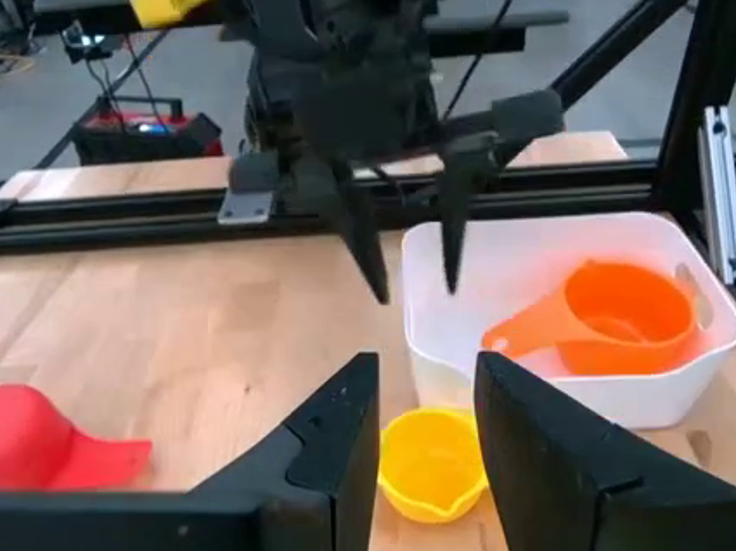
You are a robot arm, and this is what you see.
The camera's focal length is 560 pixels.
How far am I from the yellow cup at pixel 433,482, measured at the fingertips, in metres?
About 0.238 m
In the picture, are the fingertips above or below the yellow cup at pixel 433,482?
Above
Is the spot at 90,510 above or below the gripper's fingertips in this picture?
Below
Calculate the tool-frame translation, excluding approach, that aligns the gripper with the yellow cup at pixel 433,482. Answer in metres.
0.021 m right / 0.162 m down
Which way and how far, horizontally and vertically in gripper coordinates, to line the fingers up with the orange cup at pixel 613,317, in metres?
0.155 m right / 0.098 m down
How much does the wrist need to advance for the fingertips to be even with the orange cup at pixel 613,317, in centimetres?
About 26.8 cm
